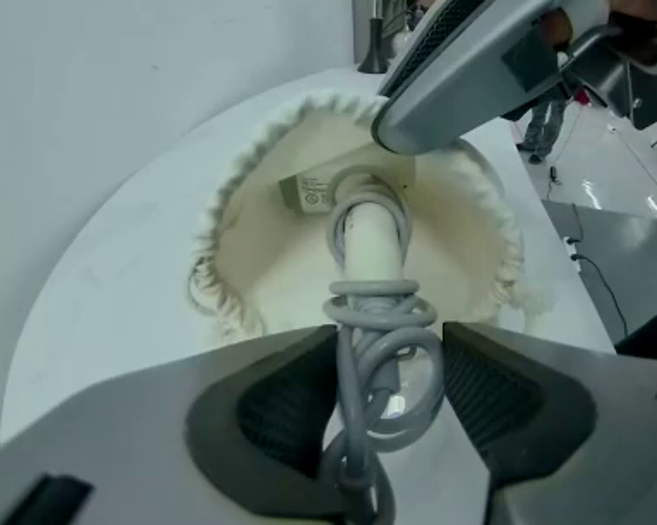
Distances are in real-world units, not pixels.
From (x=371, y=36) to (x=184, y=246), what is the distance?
2.002 ft

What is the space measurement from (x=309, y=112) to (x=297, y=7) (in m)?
0.744

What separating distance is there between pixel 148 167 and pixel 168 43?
0.649ft

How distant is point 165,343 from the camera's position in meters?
0.194

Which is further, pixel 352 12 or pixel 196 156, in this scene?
pixel 352 12

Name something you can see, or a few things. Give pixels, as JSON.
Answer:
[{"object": "coiled grey cord", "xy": [385, 338]}]

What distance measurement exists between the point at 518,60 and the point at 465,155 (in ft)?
0.173

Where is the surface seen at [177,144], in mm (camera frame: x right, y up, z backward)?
(-254, 176, -379)

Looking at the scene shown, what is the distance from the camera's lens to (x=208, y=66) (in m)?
0.381

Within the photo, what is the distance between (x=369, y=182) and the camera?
0.123 metres

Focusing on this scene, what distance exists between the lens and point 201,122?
423 millimetres

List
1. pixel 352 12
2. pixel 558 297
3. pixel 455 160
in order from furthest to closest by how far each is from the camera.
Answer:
pixel 352 12 → pixel 558 297 → pixel 455 160

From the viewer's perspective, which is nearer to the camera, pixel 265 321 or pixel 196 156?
pixel 265 321

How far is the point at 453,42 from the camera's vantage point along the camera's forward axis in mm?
62

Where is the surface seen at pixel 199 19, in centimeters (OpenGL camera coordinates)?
(-25.2, 39.4, -31.7)

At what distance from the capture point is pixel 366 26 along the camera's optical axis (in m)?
0.828

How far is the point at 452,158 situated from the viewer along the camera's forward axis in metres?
0.104

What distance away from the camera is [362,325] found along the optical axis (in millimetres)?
103
